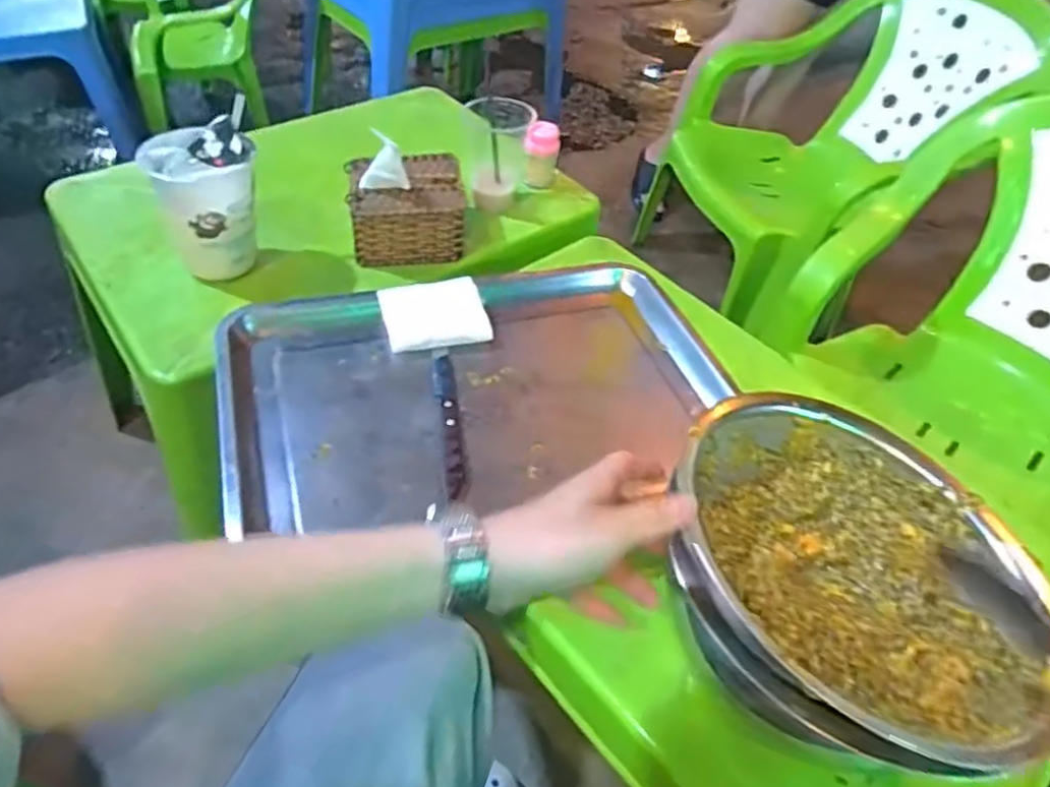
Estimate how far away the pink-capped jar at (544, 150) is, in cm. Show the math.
Opposite edges: (540, 120), (540, 189)
Physical size ≈ 9.3 cm
Size in the image = 189 - 120 = 69 px
Focal length ≈ 670 px
Distance = focal length × physical size / size in the image = 670 × 9.3 / 69 = 90.3 cm
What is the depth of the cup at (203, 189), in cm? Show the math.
Opposite edges: (237, 95), (237, 278)
Physical size ≈ 19.5 cm
Size in the image = 278 - 95 = 183 px
Distance = focal length × physical size / size in the image = 670 × 19.5 / 183 = 71.4 cm
